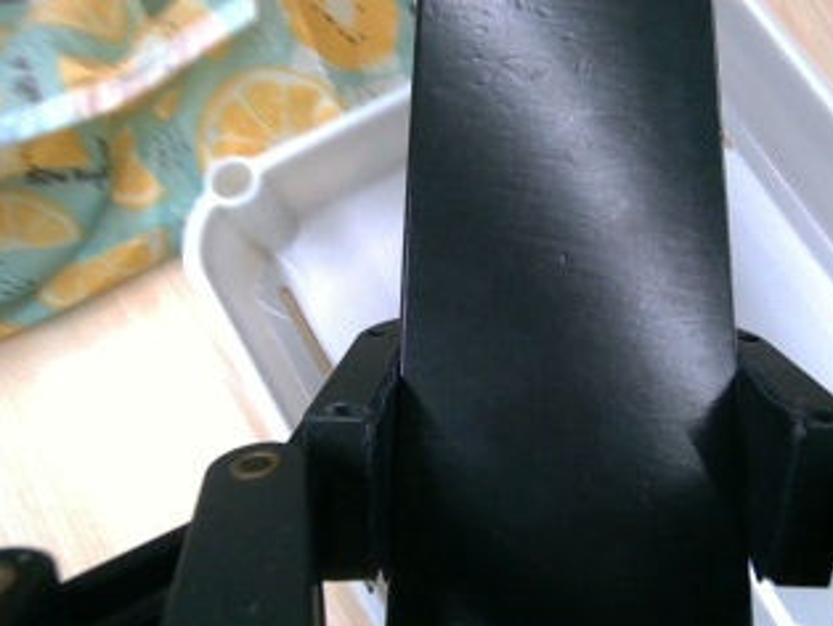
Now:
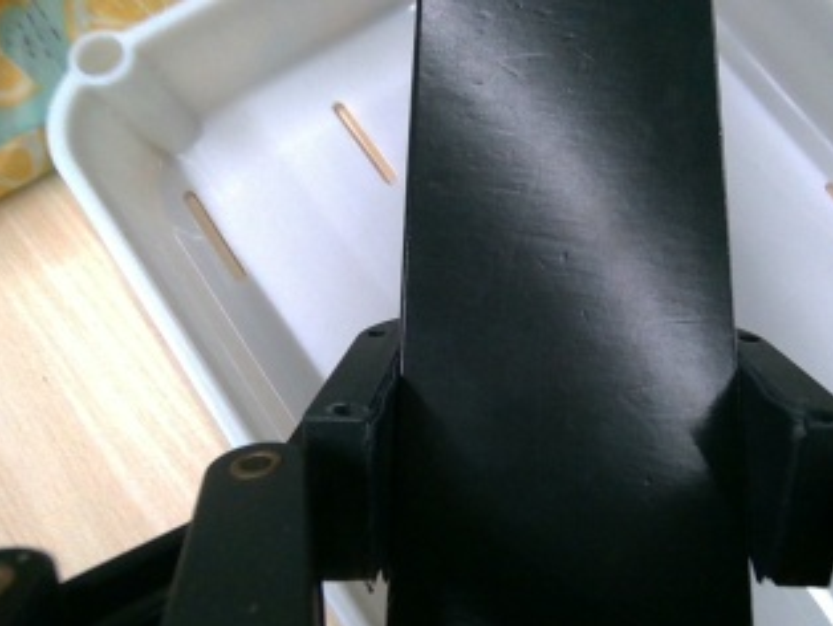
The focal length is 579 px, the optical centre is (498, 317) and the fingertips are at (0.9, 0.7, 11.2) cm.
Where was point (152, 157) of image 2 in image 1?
[255, 256]
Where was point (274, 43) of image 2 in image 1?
[373, 160]
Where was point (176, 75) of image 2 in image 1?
[288, 189]
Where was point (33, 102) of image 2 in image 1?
[159, 204]
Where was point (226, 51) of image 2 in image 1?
[333, 169]
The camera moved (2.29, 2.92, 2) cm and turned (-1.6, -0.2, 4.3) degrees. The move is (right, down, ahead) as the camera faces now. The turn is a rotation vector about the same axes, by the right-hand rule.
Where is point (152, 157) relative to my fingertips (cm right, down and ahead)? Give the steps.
Match in image 1: (255, 256)
Lens distortion: small
Corrected for the turn = (255, 256) rotated by (1.6, 0.2, -4.3) degrees = (252, 258)
Parallax in y = 258 - 157 = 101 px
Pixels from centre = 258 - 317 = -59 px
Depth = (focal length * move down - pixels from centre * move ahead) / parallax = (579 * 2.92 - (-59) * 2) / 101 = (1690.68 - (-118)) / 101 = 1808.68 / 101 = 17.9 cm
Right of the camera = (x - centre x) * depth / focal length = (152 - 498) * 17.9 / 579 = -10.7 cm
Down from the camera = (y - centre y) * depth / focal length = (157 - 317) * 17.9 / 579 = -4.9 cm
From the fingertips = (right, down, depth) - fingertips = (-10.7, -4.9, 17.9) - (0.9, 0.7, 11.2) = (-11.6, -5.6, 6.7) cm
Would closing now pinch that exact spot? no
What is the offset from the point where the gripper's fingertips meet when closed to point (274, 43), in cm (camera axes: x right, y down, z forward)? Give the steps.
Match in image 1: (373, 160)
Lens distortion: small
Corrected for the turn = (373, 160) rotated by (1.6, 0.2, -4.3) degrees = (362, 152)
Parallax in y = 152 - 43 = 109 px
Pixels from centre = 152 - 317 = -165 px
Depth = (focal length * move down - pixels from centre * move ahead) / parallax = (579 * 2.92 - (-165) * 2) / 109 = (1690.68 - (-330)) / 109 = 2020.68 / 109 = 18.5 cm
Right of the camera: about -7.2 cm
Down from the camera: about -8.9 cm
From the fingertips = (right, down, depth) - fingertips = (-7.2, -8.9, 18.5) - (0.9, 0.7, 11.2) = (-8.1, -9.6, 7.3) cm
Would closing now pinch that exact spot? no
